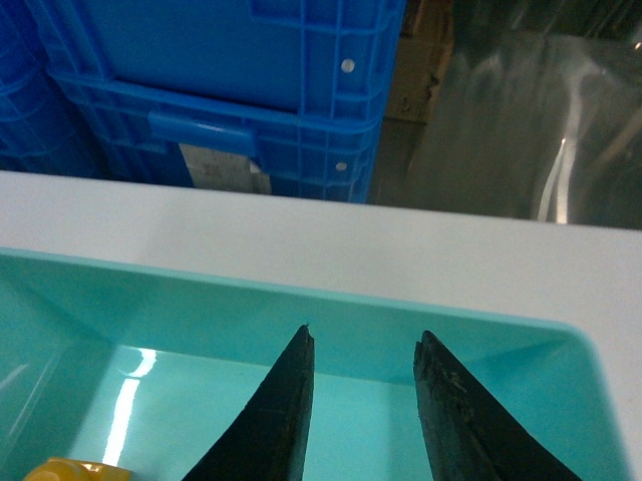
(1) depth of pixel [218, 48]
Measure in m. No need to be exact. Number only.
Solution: 0.32
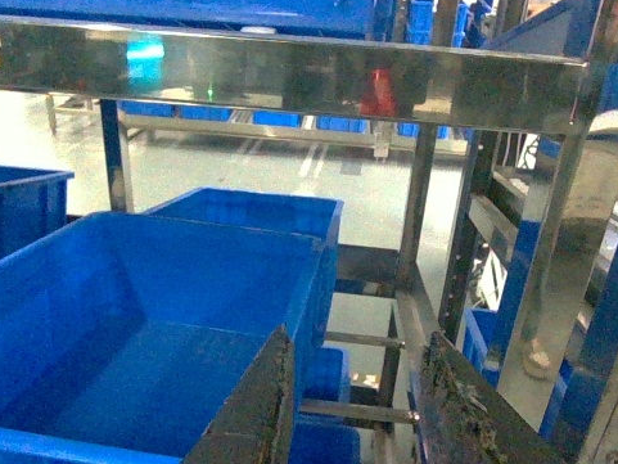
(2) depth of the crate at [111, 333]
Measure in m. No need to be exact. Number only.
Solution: 0.71
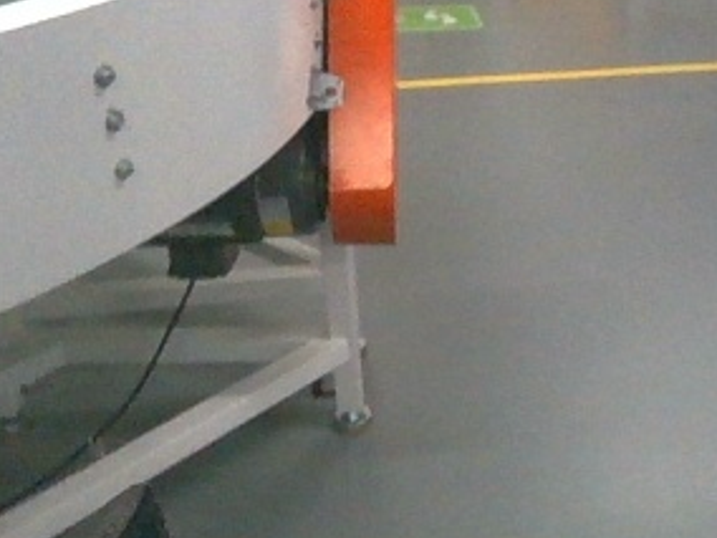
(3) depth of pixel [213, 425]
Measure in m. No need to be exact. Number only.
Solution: 1.47
